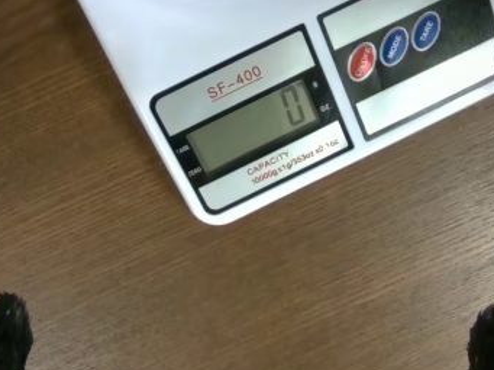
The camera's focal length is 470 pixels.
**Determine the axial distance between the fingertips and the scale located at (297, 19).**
Close to 11.6 centimetres.

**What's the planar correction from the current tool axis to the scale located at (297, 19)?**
The gripper should go 1.6 centimetres to the right and 4.2 centimetres up.

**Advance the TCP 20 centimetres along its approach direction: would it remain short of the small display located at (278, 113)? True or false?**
False

